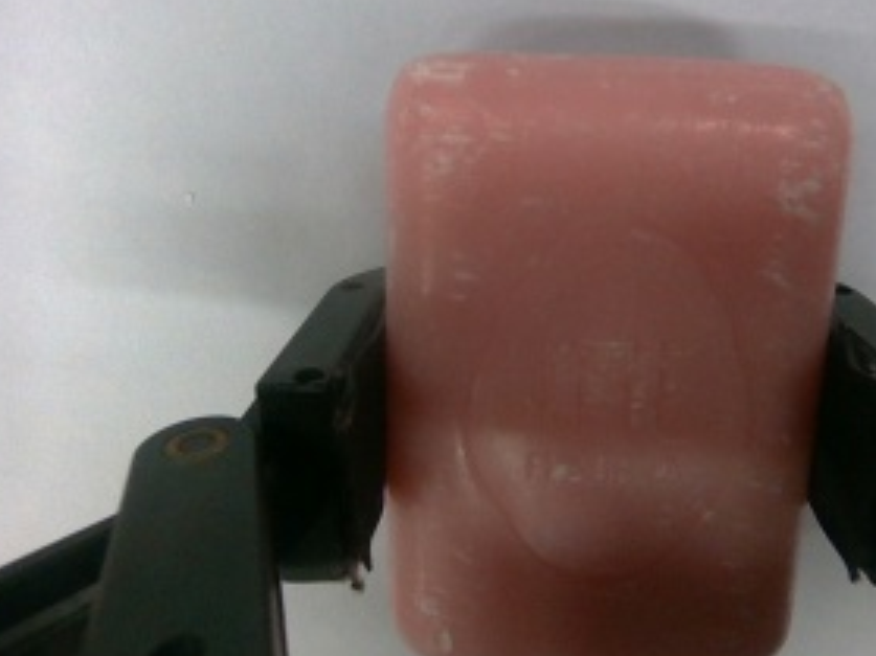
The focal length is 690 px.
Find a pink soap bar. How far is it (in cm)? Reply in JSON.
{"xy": [616, 186], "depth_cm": 6.5}
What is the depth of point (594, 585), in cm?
7.3
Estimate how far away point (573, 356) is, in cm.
6.9
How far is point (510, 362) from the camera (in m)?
0.069
